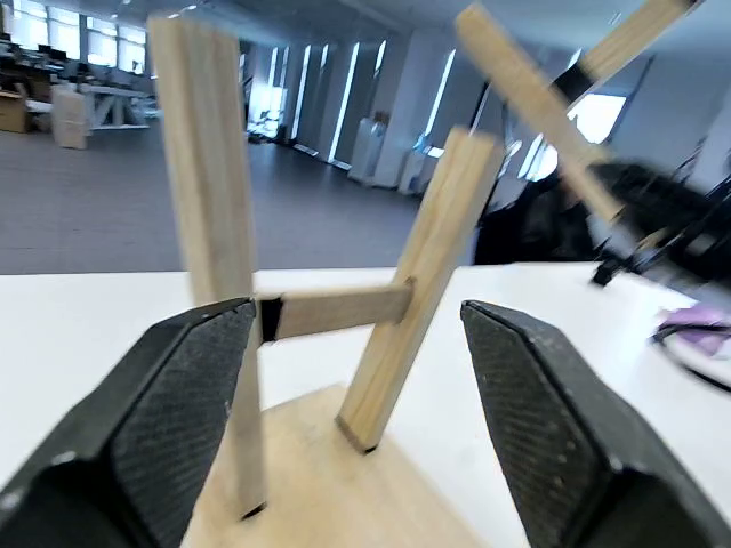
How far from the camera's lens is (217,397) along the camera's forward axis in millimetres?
80

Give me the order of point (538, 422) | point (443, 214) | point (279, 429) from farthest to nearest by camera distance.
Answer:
point (279, 429), point (443, 214), point (538, 422)

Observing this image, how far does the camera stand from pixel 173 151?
105 mm

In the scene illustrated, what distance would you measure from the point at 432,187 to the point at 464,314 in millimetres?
114

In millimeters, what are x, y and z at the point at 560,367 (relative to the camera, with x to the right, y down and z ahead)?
(34, 13, 60)

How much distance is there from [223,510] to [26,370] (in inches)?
8.28

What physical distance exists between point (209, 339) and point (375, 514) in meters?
0.186

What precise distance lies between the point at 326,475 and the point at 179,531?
17.5cm

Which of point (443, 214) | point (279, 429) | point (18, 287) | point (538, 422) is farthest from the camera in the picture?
point (18, 287)

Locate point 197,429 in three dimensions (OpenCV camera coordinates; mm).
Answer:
(-34, 28, 71)

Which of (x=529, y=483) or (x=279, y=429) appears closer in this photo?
(x=529, y=483)

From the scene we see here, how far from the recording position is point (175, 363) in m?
0.062

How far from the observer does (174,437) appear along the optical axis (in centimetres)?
6.3

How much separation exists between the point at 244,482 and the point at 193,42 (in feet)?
0.606

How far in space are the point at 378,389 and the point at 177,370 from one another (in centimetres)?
19.1

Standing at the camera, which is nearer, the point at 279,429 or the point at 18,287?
the point at 279,429

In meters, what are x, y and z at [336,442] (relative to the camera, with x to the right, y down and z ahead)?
(-0.021, 0.108, 0.248)

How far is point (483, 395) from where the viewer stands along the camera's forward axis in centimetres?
8.7

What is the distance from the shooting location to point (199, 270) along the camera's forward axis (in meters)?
0.118

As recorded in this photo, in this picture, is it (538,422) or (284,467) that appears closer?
(538,422)

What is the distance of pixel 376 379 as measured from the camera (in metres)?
0.243

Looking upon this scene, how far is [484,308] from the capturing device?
8.5cm

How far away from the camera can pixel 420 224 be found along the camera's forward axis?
20.1 centimetres
